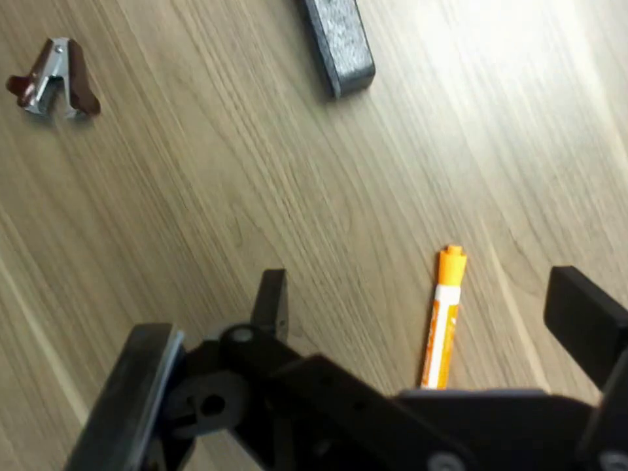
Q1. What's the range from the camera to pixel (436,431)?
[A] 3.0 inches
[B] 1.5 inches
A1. A

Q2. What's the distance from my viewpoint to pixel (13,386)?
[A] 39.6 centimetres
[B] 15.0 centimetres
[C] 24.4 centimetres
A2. A

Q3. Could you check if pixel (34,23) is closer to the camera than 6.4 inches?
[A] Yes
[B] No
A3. B

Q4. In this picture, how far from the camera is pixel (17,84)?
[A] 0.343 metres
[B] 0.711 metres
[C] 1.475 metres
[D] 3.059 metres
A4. A

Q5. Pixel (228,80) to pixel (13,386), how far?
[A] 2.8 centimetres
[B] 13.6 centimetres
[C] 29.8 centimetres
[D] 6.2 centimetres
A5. C

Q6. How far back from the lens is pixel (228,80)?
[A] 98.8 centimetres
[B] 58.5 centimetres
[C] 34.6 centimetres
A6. C

